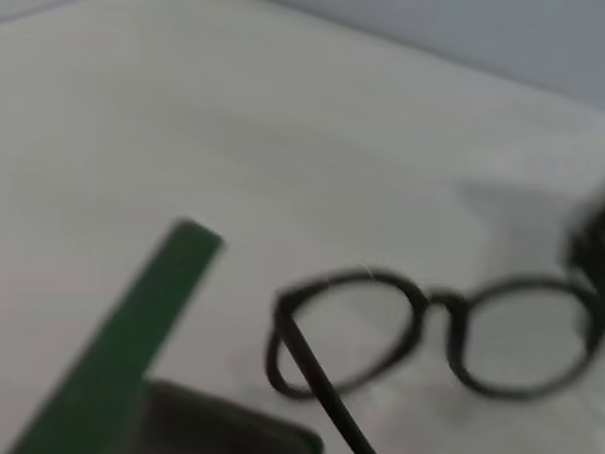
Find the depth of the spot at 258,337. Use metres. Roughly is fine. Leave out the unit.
0.40
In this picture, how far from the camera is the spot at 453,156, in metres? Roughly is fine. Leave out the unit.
0.63
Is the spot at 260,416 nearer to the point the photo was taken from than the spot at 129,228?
Yes.
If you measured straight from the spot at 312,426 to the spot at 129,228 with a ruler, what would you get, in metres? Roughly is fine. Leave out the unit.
0.13
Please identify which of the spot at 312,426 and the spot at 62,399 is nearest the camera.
spot at 62,399
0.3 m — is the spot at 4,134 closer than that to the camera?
No.
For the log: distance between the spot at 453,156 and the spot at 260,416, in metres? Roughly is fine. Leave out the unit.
0.33
